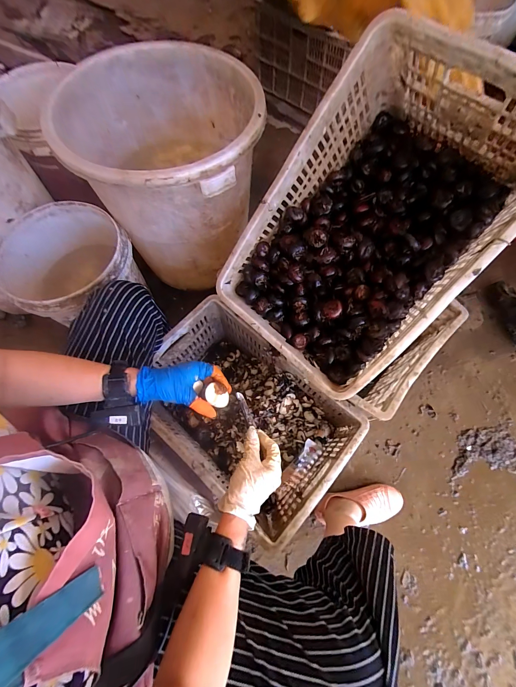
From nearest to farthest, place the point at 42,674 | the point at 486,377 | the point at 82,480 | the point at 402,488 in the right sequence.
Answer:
the point at 42,674 < the point at 82,480 < the point at 402,488 < the point at 486,377

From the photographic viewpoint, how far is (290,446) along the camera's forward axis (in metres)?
0.728

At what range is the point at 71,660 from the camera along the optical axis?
7.80 inches

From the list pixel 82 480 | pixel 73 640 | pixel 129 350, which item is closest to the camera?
pixel 73 640

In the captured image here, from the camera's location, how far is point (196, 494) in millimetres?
556

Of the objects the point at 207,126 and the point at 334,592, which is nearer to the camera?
the point at 334,592

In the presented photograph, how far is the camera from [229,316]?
0.702 m

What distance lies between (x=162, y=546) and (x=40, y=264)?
0.798 meters

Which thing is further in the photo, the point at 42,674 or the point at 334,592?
the point at 334,592

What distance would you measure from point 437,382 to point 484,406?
154mm

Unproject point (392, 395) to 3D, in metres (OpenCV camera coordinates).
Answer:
(0.279, 0.109, 0.579)

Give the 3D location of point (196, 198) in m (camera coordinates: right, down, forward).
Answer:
(-0.136, -0.319, 0.615)

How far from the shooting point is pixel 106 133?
784 millimetres

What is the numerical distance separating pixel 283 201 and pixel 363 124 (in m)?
0.231

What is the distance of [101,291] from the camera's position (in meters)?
0.533

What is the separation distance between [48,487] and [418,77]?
0.764 m

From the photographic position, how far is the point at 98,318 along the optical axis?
1.689 feet

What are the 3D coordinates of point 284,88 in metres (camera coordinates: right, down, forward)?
(0.129, -1.264, 1.382)

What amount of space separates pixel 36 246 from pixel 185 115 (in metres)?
0.586

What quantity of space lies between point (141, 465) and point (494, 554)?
939 millimetres

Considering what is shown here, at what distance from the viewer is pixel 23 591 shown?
198 millimetres

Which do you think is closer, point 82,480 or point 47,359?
point 82,480

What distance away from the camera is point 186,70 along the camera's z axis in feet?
2.455
